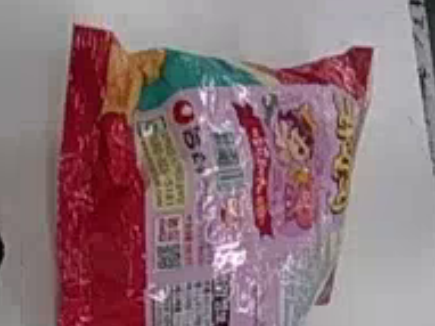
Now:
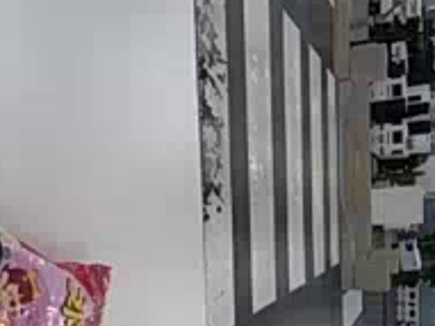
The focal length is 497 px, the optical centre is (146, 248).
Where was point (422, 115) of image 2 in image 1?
out of view
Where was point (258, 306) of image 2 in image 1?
out of view
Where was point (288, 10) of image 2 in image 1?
out of view
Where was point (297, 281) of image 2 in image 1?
out of view
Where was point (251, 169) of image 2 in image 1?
out of view
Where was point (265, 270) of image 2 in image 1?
out of view
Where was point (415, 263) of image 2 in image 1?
out of view
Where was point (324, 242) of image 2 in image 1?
out of view
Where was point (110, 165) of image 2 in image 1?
out of view
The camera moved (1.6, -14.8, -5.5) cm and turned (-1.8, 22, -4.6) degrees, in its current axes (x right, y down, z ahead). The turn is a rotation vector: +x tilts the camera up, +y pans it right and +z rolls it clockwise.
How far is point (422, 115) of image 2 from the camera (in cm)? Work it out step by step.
In image 1: out of view, so can't triangulate
Depth ≈ 846.5 cm
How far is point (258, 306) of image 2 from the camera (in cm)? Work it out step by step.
In image 1: out of view, so can't triangulate
Depth ≈ 330.1 cm
